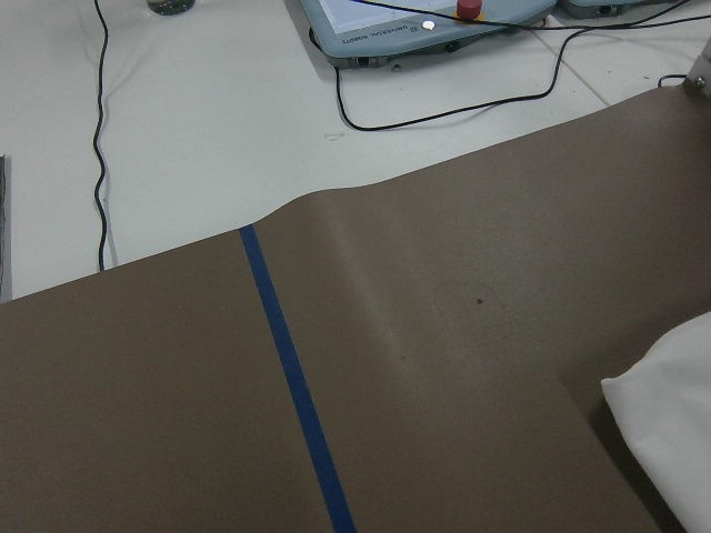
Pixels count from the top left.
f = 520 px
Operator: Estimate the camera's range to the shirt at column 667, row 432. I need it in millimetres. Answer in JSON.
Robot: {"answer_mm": 266}
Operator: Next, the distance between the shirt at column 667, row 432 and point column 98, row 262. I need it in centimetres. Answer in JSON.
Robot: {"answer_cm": 46.6}
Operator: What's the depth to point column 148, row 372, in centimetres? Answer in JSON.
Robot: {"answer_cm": 30.5}
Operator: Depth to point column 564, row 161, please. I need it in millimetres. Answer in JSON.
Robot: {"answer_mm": 377}
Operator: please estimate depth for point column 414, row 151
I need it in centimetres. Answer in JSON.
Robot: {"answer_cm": 54.1}
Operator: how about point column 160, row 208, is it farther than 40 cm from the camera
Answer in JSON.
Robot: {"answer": true}
